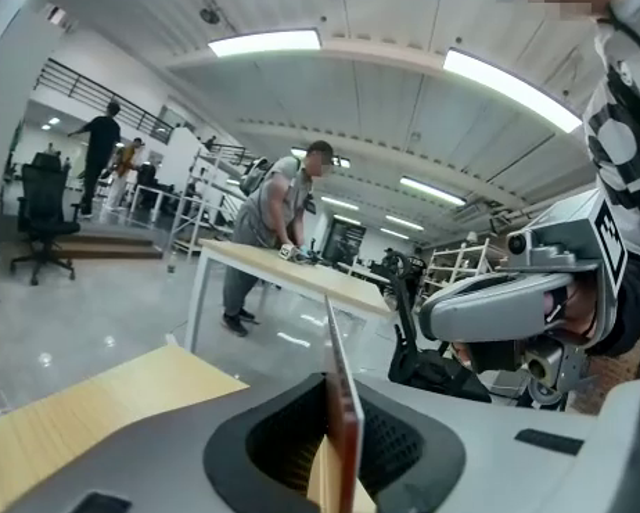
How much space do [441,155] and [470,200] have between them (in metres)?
1.286

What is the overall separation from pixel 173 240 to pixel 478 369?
170.86 inches

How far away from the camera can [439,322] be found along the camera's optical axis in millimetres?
108

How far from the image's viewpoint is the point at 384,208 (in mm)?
4753

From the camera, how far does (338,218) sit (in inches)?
203.10

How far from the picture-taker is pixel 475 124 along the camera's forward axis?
1902 mm

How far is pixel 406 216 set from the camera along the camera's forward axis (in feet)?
15.416

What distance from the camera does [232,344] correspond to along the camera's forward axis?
144.9cm

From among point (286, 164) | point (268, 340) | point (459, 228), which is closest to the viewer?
point (286, 164)

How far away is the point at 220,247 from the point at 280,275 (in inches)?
13.89

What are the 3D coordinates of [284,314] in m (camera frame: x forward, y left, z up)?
(2.443, 0.429, -0.691)

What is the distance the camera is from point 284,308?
264.4 centimetres

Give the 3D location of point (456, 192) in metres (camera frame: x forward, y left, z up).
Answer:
(3.433, -2.525, 1.242)

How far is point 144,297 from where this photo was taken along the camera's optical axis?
1.557m

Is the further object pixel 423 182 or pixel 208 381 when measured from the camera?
pixel 423 182

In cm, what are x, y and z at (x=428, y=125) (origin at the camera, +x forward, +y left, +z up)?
(231.5, -138.4, 172.1)

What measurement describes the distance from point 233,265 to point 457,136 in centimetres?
303.1

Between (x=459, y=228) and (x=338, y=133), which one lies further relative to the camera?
(x=459, y=228)

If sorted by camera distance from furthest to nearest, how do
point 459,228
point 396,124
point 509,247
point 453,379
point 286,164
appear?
point 459,228
point 396,124
point 286,164
point 453,379
point 509,247

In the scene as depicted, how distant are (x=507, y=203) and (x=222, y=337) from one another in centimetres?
451.1

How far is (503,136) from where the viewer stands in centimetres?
182.8

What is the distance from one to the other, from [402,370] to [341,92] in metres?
3.011
